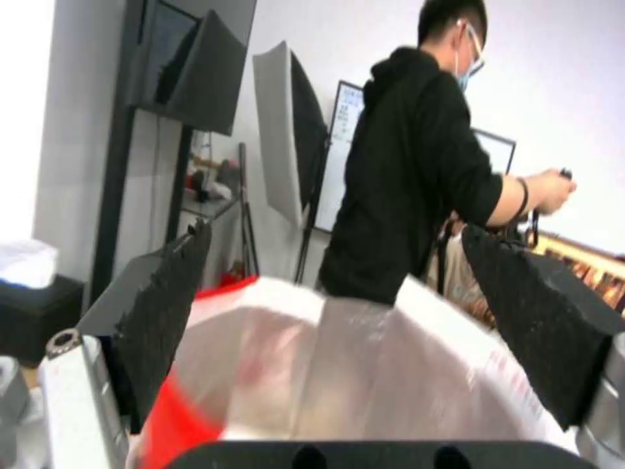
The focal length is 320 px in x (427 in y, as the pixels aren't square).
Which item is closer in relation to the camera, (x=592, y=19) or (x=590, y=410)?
(x=590, y=410)

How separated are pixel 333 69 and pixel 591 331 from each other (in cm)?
277.1

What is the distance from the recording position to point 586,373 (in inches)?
2.95

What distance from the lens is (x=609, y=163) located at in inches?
103.71

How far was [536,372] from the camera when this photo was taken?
0.090 m

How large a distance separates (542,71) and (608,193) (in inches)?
37.47

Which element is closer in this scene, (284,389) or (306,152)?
(284,389)

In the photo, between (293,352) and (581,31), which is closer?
(293,352)

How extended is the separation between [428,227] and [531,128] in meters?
2.330

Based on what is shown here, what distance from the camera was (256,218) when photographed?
2679 millimetres

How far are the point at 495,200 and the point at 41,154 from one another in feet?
3.467

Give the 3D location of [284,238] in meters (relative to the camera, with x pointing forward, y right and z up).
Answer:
(2.717, -0.239, -0.025)

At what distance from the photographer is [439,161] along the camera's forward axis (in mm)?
839

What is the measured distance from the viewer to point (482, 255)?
0.375ft

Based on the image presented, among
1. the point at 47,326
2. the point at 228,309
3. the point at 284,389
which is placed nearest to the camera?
the point at 228,309

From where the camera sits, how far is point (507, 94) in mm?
2586

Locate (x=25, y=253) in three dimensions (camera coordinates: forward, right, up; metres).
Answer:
(0.606, -0.547, -0.026)

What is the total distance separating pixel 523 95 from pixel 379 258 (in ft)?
7.988

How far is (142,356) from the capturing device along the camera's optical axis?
0.083m

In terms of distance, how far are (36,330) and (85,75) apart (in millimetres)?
467

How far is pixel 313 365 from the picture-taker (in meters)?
0.420

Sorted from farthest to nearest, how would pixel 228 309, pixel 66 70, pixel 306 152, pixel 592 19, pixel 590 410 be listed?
pixel 592 19, pixel 306 152, pixel 66 70, pixel 228 309, pixel 590 410

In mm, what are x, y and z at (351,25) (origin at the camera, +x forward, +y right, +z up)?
(2607, 327, 1293)
